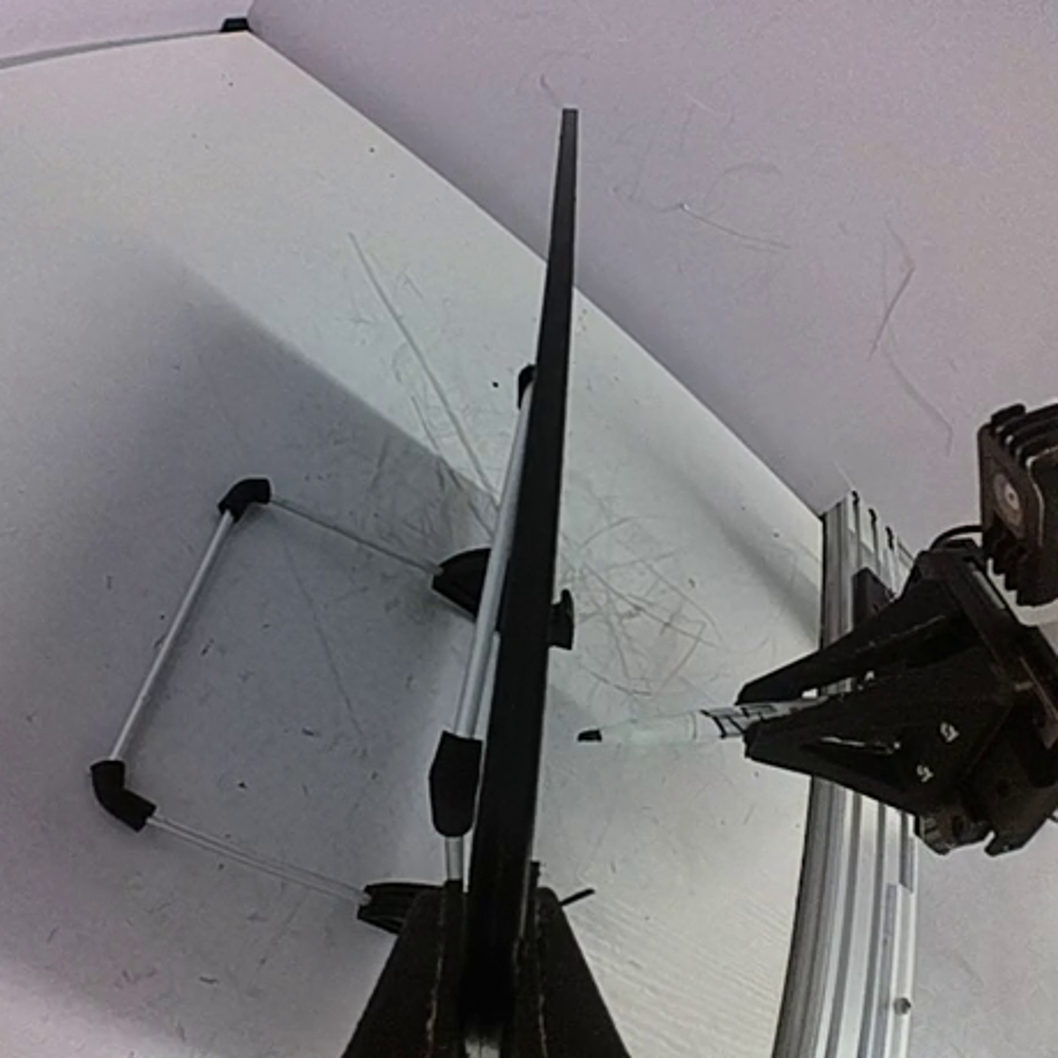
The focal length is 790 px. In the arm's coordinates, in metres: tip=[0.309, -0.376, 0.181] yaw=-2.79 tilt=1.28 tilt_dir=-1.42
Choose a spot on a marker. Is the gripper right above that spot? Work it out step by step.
Marker: pixel (713, 724)
Where the gripper would land: (185, 1010)
Error right in the picture: about 0.113 m
Error up in the picture: about 0.085 m
Picture right, in the arm's axes = (cos(yaw), sin(yaw)) = (cos(-2.79), sin(-2.79)) = (-0.939, -0.344)
Picture up, in the arm's axes = (-sin(yaw), cos(yaw)) = (0.344, -0.939)
Move = error right * picture right + error up * picture up = 0.113 * (-0.939, -0.344) + 0.085 * (0.344, -0.939) = (-0.077, -0.119) m
New position = tip + move = (0.309, -0.376) + (-0.077, -0.119) = (0.232, -0.495) m
Length of the move = sqrt((-0.077)^2 + (-0.119)^2) = 0.142 m
Lined up (within 0.02 m)? 0.142 >= 0.02, so no
